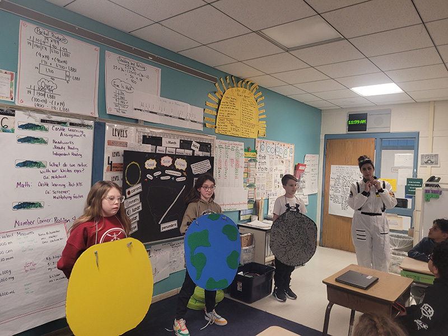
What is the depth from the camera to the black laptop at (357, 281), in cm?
229.9
